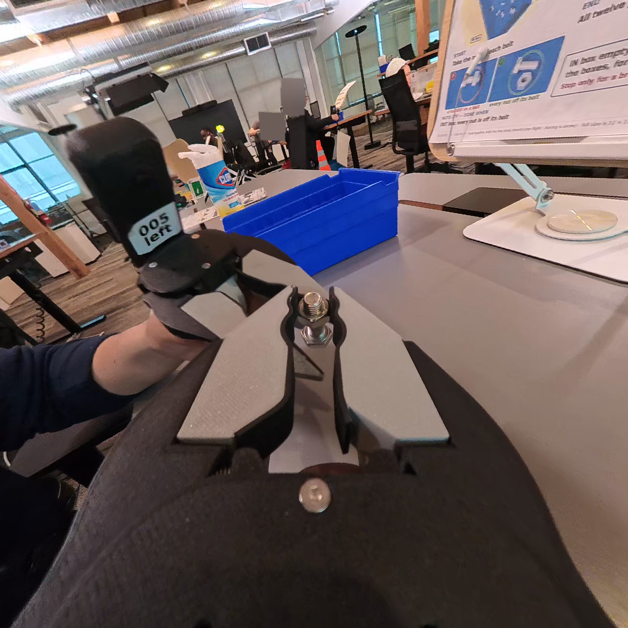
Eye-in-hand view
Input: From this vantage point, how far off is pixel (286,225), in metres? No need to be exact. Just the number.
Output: 0.38
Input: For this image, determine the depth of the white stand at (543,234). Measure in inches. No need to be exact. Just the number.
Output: 14
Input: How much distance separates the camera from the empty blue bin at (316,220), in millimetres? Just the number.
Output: 391
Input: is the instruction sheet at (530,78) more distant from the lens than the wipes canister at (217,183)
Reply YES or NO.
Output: NO
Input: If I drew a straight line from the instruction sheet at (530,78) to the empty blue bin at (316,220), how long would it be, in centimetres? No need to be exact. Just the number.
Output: 26
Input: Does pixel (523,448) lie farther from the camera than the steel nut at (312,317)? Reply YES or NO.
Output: YES
